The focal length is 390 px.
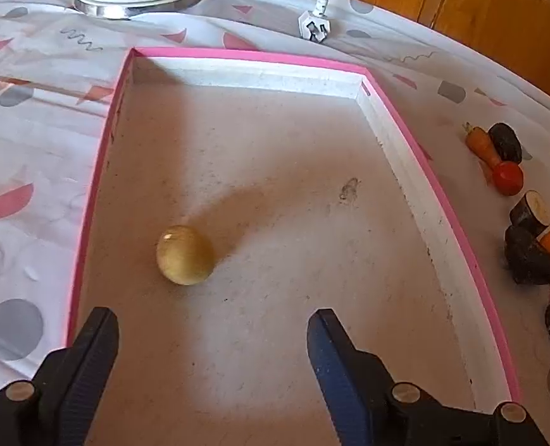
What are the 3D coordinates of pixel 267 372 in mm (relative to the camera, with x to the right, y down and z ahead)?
(-2, 63, 156)

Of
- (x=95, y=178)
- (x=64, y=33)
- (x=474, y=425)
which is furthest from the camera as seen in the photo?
(x=64, y=33)

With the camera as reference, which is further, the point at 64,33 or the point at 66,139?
the point at 64,33

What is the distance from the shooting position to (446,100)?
0.344 m

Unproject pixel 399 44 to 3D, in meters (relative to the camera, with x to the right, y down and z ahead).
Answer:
(0.155, -0.208, 0.413)

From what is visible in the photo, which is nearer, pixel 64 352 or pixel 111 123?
pixel 64 352

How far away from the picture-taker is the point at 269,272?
187mm

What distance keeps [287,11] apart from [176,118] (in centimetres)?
25.9

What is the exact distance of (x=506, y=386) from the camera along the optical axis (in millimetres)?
146

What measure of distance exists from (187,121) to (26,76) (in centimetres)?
15.6

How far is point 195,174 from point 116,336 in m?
0.127

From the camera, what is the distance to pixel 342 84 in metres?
0.282

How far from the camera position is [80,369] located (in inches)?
3.09

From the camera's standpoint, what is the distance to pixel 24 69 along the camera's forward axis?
0.859 feet

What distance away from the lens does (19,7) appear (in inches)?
13.29

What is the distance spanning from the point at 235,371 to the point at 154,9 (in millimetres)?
368

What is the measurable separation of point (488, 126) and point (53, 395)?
0.413 metres

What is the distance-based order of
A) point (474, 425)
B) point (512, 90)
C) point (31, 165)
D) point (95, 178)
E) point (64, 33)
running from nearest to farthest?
1. point (474, 425)
2. point (95, 178)
3. point (31, 165)
4. point (64, 33)
5. point (512, 90)

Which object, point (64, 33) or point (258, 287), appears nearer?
point (258, 287)

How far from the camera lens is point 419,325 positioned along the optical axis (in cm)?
18.7

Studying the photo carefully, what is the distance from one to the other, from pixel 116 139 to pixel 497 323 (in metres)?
0.235

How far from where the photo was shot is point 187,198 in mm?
204

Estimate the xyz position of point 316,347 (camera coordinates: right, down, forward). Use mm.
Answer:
(13, 36, 109)
